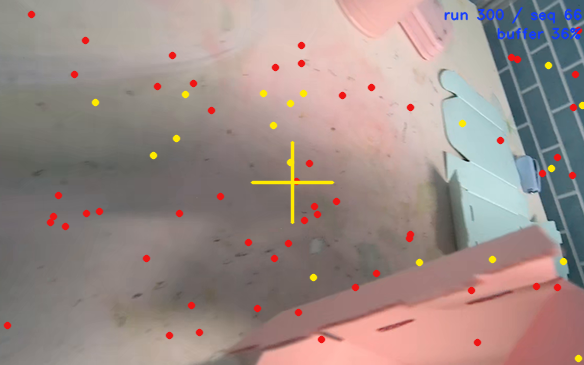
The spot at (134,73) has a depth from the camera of 0.239m.
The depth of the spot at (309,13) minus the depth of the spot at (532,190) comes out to -0.188m.
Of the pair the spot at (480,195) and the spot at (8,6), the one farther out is the spot at (480,195).
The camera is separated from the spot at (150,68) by 0.246m.
